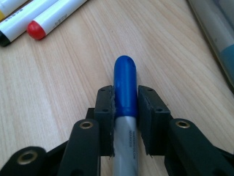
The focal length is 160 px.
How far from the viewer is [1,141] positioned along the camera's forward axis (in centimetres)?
10.1

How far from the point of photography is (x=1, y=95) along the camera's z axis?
114mm

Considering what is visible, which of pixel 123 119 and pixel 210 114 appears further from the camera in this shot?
pixel 210 114

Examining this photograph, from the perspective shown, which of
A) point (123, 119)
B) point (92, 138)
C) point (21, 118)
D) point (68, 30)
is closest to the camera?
point (92, 138)

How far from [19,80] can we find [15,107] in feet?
0.073

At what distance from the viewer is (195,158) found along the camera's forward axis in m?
0.052

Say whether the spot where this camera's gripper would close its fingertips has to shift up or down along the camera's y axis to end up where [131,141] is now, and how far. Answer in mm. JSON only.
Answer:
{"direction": "down", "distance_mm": 19}

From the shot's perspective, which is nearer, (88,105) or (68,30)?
(88,105)

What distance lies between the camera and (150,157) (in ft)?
0.304

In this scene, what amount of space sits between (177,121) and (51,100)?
0.087 m

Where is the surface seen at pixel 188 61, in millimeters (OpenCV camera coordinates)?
(59, -22, 134)

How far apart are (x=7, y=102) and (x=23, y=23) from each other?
0.068 metres

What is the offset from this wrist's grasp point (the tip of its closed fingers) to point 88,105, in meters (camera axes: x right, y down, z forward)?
(-0.026, 0.004, 0.001)

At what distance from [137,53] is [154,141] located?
8.1 cm

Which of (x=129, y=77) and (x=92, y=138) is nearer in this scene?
(x=92, y=138)

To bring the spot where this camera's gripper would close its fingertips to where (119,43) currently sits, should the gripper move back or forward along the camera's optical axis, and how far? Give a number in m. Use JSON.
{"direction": "forward", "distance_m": 0.027}

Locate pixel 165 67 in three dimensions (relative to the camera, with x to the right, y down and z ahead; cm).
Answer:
(3.9, -1.6, 13.0)

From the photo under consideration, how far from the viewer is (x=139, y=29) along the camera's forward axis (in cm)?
14.8

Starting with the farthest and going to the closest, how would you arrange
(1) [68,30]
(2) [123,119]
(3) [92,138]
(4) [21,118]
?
(1) [68,30], (4) [21,118], (2) [123,119], (3) [92,138]

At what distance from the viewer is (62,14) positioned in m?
0.138

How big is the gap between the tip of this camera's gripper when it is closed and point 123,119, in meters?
0.027

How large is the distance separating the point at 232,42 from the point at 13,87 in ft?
0.548

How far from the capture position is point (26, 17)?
13.2 cm

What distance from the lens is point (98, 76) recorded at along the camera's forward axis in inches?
4.90

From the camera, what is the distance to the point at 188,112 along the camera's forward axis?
0.375 feet

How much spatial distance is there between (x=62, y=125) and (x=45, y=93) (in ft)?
0.094

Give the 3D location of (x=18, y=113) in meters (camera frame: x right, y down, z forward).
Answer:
(-0.069, 0.018, 0.109)
